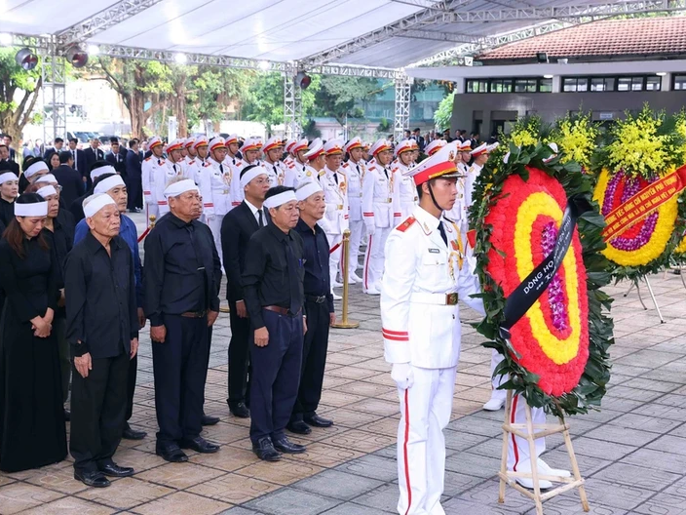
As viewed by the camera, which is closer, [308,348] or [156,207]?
[308,348]

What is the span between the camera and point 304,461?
5.93 m

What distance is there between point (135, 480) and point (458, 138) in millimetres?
17921

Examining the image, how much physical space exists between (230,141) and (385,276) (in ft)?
33.6

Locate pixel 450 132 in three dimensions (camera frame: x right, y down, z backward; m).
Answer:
(3.10, -3.61, -27.83)

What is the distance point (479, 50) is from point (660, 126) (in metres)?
23.2

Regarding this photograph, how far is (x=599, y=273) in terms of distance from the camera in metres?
5.39

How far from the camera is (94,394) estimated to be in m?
5.50

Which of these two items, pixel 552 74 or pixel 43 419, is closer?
pixel 43 419

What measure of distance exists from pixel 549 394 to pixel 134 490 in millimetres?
2356

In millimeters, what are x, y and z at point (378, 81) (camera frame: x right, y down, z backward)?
(2072, -10251, -56214)

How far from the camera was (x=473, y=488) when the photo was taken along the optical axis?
18.0 feet

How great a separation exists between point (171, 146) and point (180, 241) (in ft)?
27.9

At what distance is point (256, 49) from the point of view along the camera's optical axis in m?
24.7

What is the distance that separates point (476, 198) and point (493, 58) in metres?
27.1

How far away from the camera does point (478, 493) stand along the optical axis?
5407 millimetres

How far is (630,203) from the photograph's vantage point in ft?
25.5

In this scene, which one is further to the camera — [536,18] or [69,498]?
[536,18]

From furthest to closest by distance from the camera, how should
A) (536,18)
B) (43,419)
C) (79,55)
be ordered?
(536,18) > (79,55) > (43,419)

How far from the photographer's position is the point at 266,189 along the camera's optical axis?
6.77 metres

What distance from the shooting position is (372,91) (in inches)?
2183

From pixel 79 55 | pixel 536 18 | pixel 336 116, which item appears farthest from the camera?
pixel 336 116

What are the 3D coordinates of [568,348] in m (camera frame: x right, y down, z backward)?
(1.17, 0.47, -4.99)
